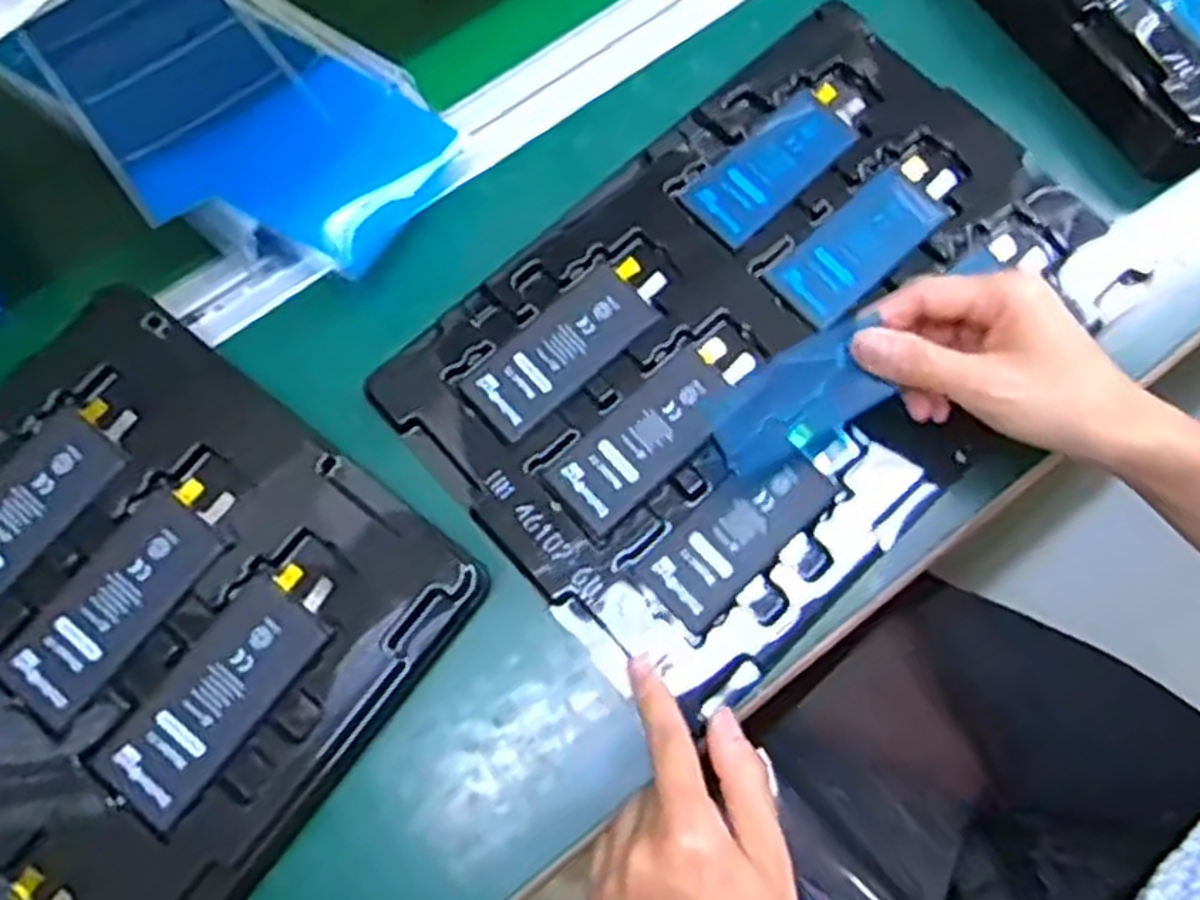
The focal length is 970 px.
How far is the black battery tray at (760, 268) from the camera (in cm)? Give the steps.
Edges: (516, 571), (1019, 143)
True span ≈ 32.5 cm
Span in the image = √((1019 − 516)² + (571 − 143)²) = 660 px
Distance = focal length × true span / span in the image = 970 × 32.5 / 660 = 47.8 cm
